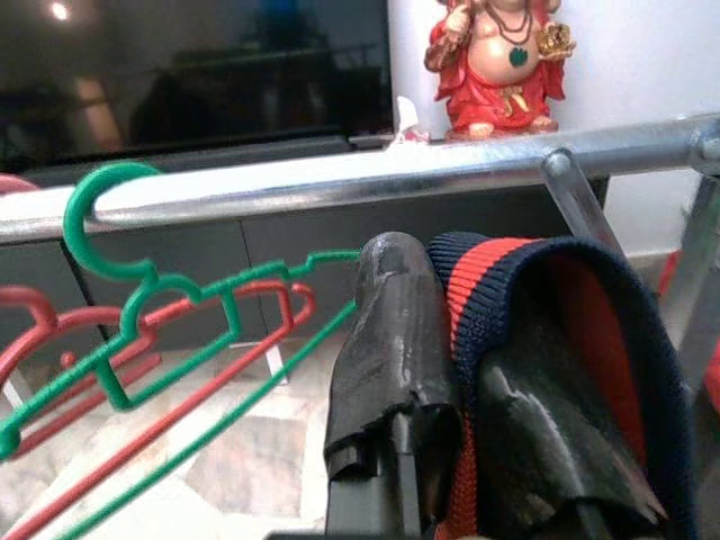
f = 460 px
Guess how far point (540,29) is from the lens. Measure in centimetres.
97.0
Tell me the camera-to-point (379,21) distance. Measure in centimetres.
100.6
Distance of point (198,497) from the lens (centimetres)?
95.9
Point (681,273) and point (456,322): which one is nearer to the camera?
point (456,322)
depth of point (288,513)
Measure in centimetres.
91.3
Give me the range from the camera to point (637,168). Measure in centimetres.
24.7
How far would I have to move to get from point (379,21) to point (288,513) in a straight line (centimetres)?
106.0
